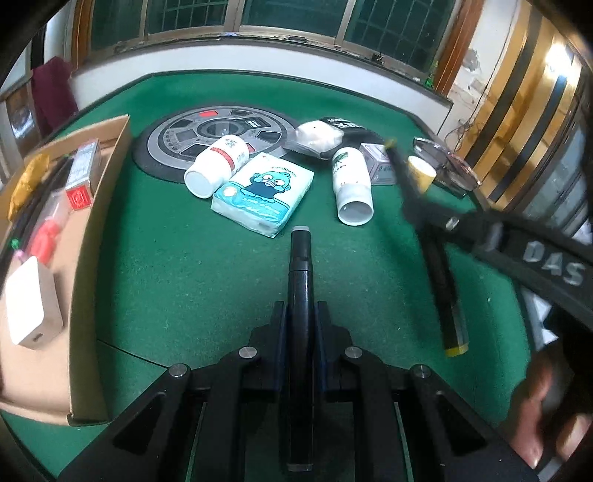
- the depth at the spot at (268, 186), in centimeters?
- 16.2 cm.
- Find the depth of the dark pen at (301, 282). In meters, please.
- 0.125 m.
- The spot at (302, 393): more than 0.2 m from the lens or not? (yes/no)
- No.
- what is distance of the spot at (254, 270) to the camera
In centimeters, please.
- 14.1 cm.
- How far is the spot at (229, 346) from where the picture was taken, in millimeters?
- 110 mm.
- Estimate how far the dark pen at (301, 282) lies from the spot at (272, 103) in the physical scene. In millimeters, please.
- 346 mm.
